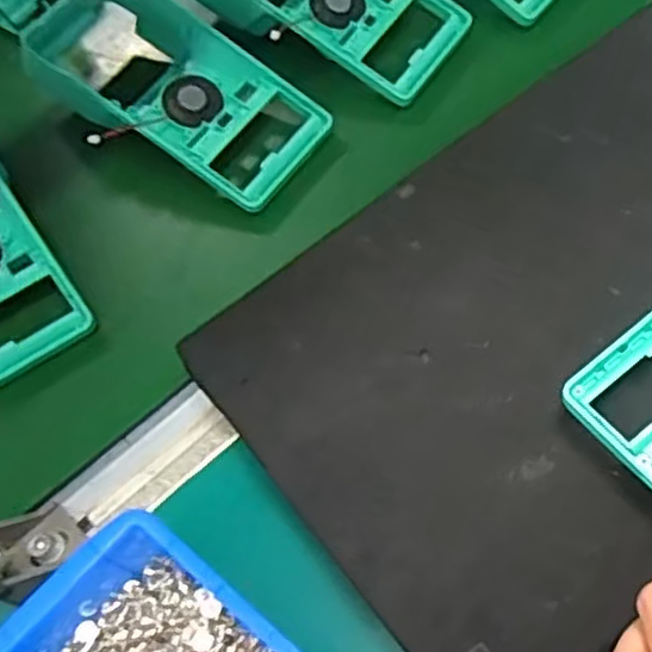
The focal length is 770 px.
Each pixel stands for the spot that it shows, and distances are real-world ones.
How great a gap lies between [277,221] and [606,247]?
0.643ft

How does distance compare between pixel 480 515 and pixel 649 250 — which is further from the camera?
pixel 649 250

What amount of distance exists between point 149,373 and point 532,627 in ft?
0.837

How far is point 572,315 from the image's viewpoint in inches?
14.55

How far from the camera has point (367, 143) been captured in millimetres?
494

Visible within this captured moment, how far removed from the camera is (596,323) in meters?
0.364

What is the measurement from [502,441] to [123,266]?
253mm

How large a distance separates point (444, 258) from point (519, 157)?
72 millimetres

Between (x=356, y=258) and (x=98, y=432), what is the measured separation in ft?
0.549

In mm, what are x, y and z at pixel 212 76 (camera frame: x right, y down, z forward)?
(-64, -150, 534)

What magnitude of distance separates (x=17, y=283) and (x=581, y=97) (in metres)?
0.326

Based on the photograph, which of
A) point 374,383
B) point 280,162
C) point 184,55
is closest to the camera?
point 374,383

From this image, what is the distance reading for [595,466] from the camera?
1.079ft

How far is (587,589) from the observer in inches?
11.95

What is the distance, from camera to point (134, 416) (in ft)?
1.455

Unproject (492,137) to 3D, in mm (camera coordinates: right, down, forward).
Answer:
(93, -100, 431)

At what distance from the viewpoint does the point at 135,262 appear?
1.595ft

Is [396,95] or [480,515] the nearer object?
[480,515]

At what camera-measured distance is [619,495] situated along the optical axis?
1.048ft

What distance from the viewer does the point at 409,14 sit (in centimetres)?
53.4

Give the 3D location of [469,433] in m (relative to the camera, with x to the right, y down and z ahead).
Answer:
(0.067, 0.050, 0.351)

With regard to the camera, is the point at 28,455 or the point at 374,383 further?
the point at 28,455

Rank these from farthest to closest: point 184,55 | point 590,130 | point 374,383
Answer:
point 184,55, point 590,130, point 374,383
